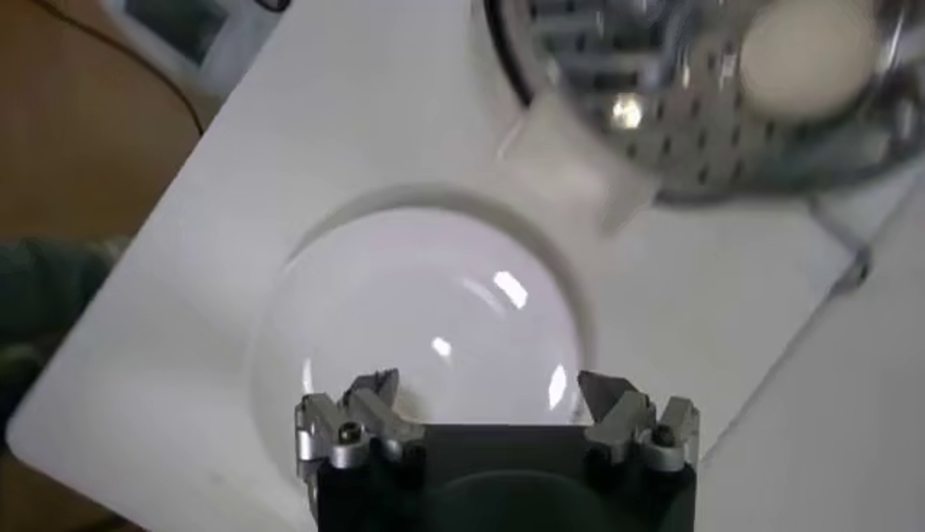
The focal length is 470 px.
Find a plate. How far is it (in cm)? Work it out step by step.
Location: (421, 333)
Edges: (259, 348), (565, 305)
Span in the image = sqrt((565 - 259)^2 + (348 - 305)^2) = 309 px
True span ≈ 30.0 cm
Depth = focal length * true span / span in the image = 470 * 30.0 / 309 = 45.6 cm
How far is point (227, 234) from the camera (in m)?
0.442
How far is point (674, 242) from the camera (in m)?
0.474
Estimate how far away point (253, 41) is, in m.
0.853
